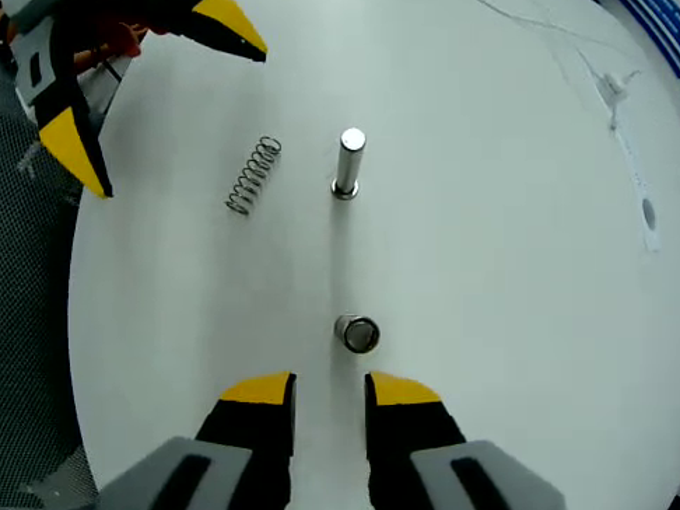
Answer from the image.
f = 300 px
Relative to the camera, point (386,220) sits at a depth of 18.4 cm.
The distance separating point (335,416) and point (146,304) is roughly 14.1 cm.
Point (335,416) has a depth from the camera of 16.0 cm.
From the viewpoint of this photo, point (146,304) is 16.5 cm away.
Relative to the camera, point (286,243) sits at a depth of 17.8 cm.
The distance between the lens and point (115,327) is 16.0 cm.
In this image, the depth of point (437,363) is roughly 16.9 cm.
